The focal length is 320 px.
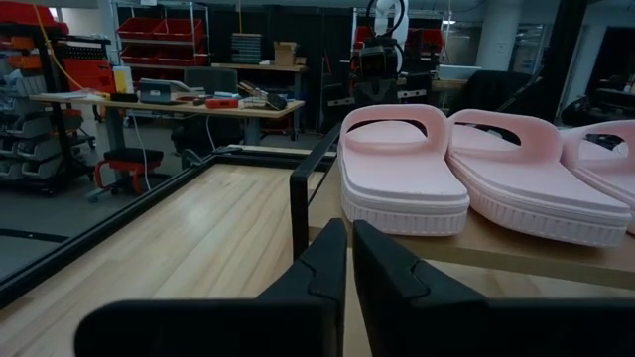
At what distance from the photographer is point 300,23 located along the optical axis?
445.8 centimetres

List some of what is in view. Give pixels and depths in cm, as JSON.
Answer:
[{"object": "raised light-wood shelf board", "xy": [516, 252], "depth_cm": 18.6}]

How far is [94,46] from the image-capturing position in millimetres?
2403

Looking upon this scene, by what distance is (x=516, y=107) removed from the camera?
0.680 metres

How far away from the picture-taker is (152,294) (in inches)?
14.16

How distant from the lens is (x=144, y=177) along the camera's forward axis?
8.765 ft

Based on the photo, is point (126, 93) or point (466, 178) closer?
point (466, 178)

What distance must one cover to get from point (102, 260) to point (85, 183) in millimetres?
3155

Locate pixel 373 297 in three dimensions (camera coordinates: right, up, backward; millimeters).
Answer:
(13, -29, -80)

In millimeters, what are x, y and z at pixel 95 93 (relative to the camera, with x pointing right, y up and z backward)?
(-1719, 675, -2440)

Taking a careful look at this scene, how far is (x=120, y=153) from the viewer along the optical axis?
2714 mm

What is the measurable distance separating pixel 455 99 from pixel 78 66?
2868 millimetres

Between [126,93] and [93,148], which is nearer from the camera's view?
[126,93]

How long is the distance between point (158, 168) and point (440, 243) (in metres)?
3.259

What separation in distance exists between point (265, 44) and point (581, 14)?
14.940 ft

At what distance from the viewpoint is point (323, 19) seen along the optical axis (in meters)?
4.375

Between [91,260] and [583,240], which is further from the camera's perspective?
[91,260]

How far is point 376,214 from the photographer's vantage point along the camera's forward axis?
18.7 cm
